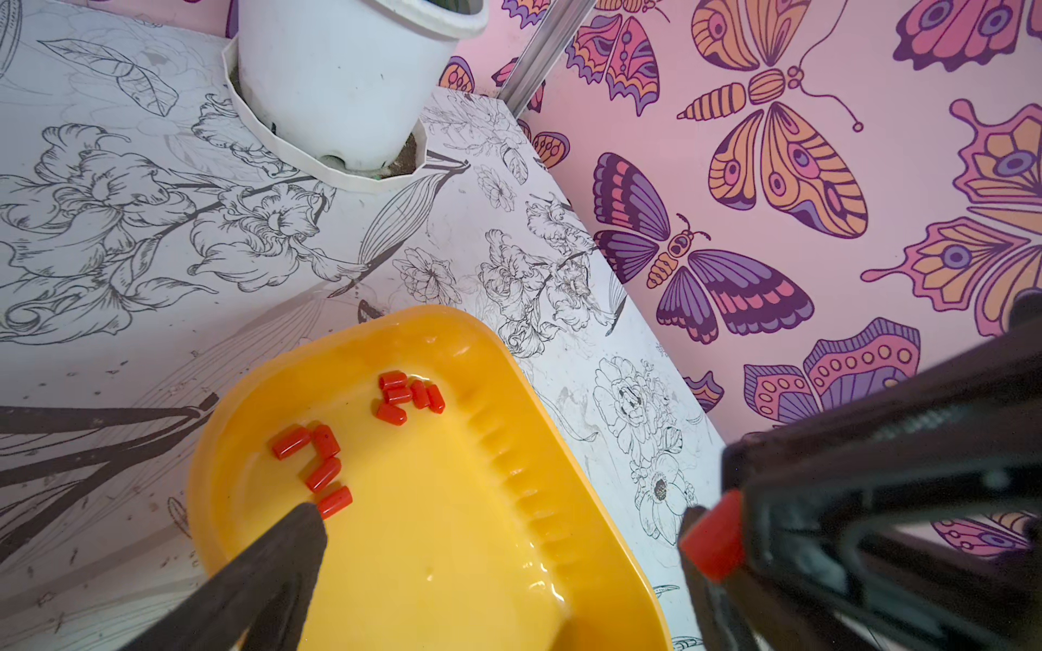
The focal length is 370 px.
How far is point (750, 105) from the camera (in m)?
0.422
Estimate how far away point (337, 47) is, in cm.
22.6
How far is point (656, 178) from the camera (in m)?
0.507
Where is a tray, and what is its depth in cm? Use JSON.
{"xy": [451, 535], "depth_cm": 22.6}
